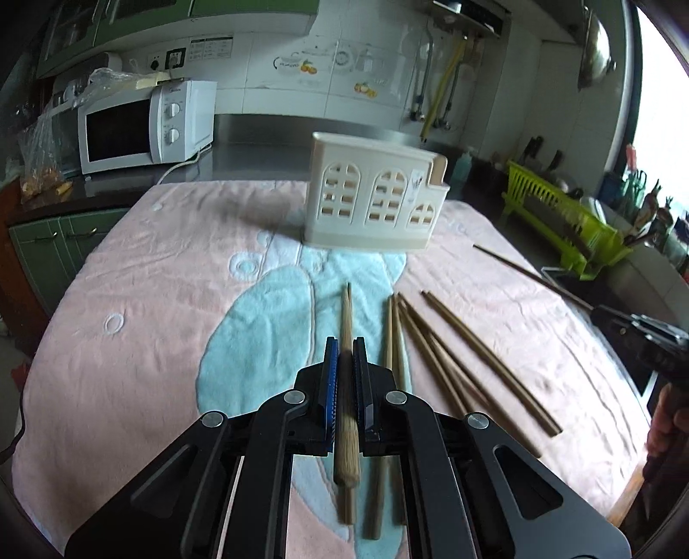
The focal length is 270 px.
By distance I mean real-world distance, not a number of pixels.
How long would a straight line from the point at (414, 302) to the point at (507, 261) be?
27.7cm
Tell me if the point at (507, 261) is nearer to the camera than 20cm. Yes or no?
no
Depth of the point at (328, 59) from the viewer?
77.6cm
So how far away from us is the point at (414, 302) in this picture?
30.6cm
